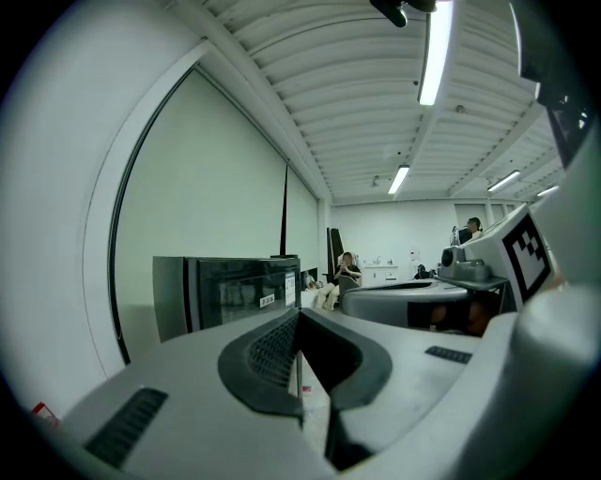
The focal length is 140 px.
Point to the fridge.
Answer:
(235, 289)

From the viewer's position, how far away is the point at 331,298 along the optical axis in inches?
90.37

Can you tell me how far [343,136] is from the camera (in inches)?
79.92

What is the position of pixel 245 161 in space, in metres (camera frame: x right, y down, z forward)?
(-0.569, -0.817, 1.317)

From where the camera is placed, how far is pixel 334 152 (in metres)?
2.46

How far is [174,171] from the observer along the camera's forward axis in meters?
0.67

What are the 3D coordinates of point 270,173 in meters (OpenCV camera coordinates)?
(-0.391, -0.884, 1.774)

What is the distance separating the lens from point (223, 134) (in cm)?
102.4

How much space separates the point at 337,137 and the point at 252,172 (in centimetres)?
166.1

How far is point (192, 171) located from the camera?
79.0 centimetres

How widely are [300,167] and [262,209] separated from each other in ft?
4.69

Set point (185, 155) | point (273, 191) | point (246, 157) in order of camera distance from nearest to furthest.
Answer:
point (185, 155)
point (246, 157)
point (273, 191)

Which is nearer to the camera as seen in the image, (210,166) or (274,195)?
(210,166)

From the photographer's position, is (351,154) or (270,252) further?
(351,154)

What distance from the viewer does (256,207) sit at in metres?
1.49

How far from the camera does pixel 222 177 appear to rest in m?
1.05

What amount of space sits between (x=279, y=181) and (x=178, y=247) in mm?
1612

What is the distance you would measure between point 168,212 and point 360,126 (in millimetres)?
2605
